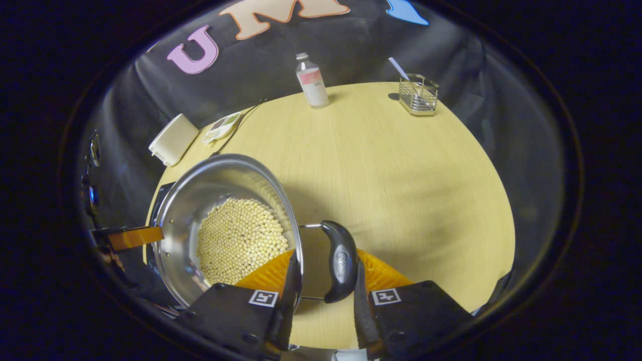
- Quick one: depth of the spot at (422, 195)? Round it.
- roughly 21 centimeters
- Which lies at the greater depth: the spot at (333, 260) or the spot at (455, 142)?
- the spot at (455, 142)
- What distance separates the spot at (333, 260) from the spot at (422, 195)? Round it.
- roughly 19 centimeters
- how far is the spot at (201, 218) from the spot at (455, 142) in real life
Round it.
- roughly 53 centimeters
